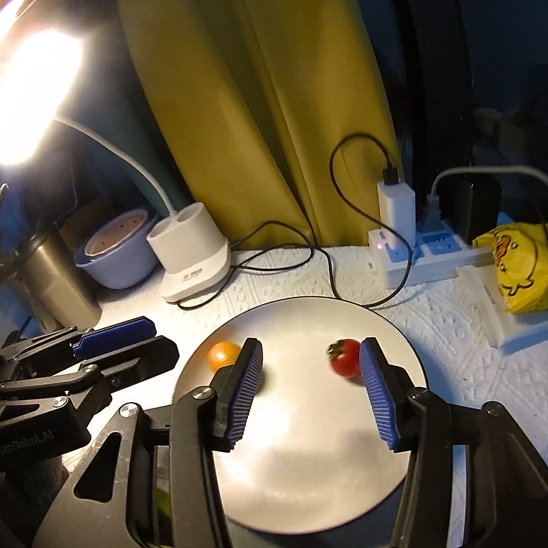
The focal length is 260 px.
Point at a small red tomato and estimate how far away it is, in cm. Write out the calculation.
Position in the image: (345, 363)
Opposite edges: (343, 339), (344, 377)
Apparent size = √((344 - 343)² + (377 - 339)²) = 38 px
True size ≈ 2.5 cm
Depth = focal length × true size / apparent size = 260 × 2.5 / 38 = 17.1 cm
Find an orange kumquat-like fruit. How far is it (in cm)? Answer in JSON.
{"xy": [223, 354], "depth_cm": 17.7}
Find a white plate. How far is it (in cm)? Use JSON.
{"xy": [310, 472], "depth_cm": 12.4}
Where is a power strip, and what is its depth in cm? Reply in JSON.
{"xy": [416, 257], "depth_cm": 22.2}
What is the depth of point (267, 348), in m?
0.20
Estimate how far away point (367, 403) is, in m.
0.15
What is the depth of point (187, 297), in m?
0.28
